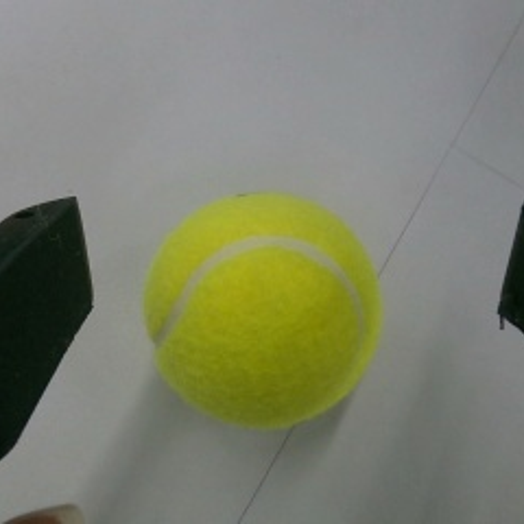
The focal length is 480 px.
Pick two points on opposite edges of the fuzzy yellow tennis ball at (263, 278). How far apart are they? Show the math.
True span ≈ 5.8 cm
Edge pixels: (263, 193), (263, 426)
Apparent span = 426 - 193 = 233 px
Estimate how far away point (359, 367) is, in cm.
12.2
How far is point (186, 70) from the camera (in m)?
0.196
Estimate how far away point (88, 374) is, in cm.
15.7
